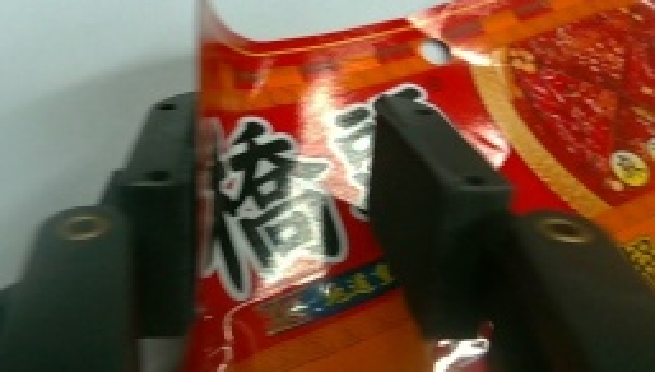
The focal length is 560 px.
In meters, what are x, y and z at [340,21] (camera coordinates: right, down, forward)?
(0.003, -0.039, 0.133)

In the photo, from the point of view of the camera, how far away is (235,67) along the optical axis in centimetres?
11.6

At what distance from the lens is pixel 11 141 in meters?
0.096

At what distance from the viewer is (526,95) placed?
0.441 ft

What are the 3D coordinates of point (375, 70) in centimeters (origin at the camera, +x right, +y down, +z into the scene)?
(1.1, -2.7, 12.8)

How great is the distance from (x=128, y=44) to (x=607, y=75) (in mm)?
113

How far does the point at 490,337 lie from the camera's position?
81mm

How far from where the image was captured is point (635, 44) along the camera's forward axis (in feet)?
0.488

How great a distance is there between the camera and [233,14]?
0.124m

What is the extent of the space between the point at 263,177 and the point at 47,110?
0.143ft

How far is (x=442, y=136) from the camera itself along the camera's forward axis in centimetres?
9.0

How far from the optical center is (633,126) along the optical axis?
13.7 centimetres

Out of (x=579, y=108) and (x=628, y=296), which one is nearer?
(x=628, y=296)

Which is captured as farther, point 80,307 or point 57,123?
point 57,123

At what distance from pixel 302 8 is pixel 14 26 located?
64 millimetres

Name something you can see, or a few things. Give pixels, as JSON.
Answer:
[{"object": "smaller red-and-orange foil seasoning sachet", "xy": [488, 149]}]

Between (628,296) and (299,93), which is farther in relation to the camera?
(299,93)
